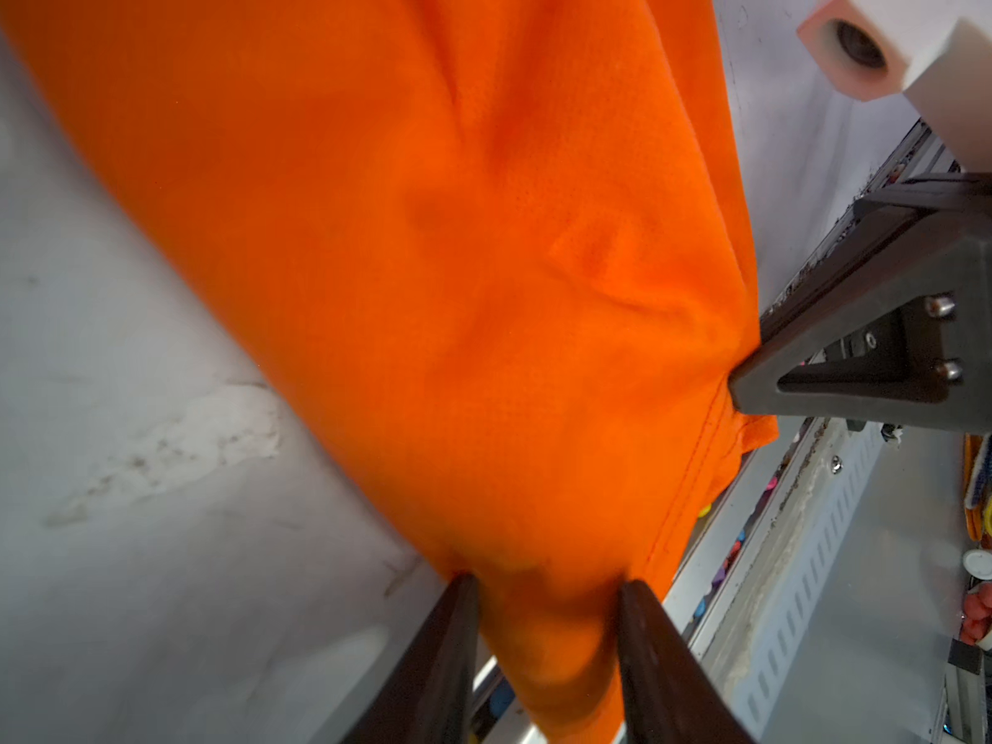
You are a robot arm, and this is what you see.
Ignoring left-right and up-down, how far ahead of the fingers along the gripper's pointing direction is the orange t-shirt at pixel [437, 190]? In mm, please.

16 mm

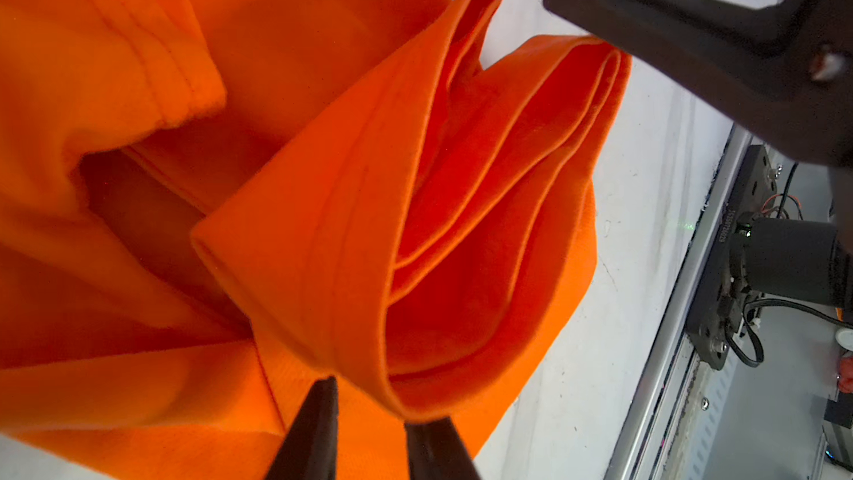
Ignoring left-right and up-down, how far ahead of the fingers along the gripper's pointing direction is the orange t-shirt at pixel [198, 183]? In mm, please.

38 mm

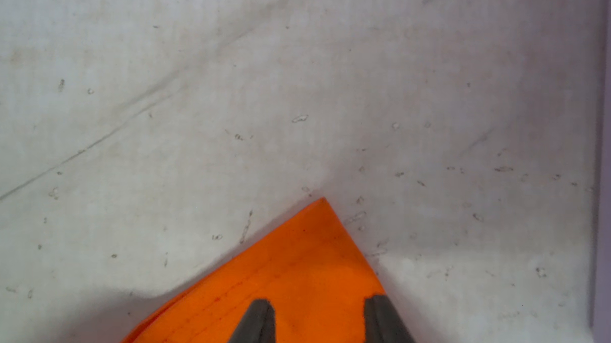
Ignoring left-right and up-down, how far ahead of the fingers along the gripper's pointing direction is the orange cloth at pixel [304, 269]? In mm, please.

25 mm

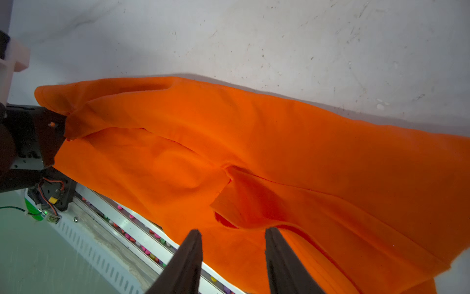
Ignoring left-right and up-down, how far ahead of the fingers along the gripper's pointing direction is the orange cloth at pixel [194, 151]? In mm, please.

111 mm

